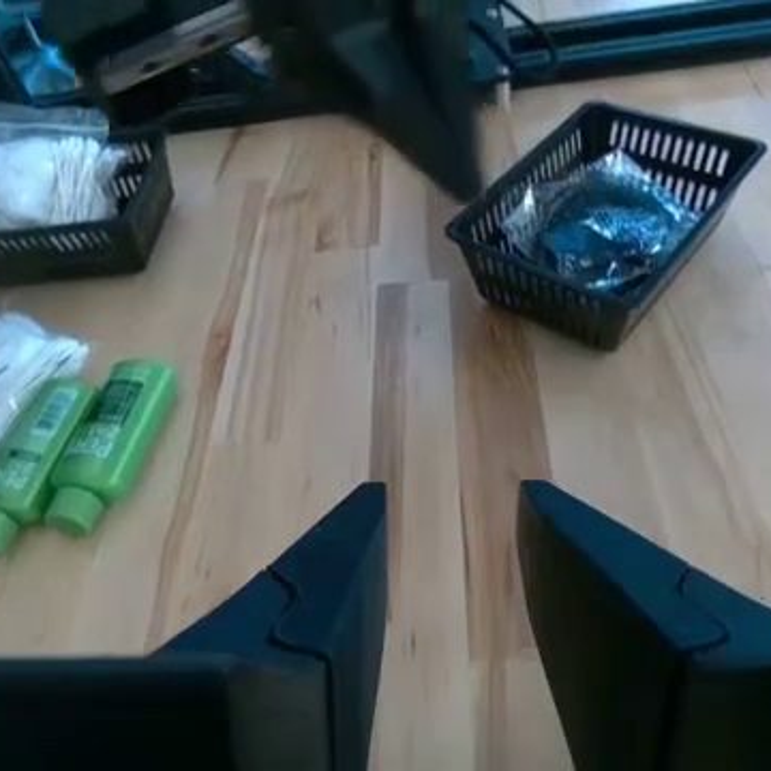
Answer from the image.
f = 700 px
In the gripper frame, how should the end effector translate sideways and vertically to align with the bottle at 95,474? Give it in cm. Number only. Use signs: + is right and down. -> -15.8, 10.2
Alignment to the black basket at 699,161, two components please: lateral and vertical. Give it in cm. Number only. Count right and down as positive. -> 16.4, -3.6
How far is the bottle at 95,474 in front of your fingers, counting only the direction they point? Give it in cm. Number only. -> 20.4
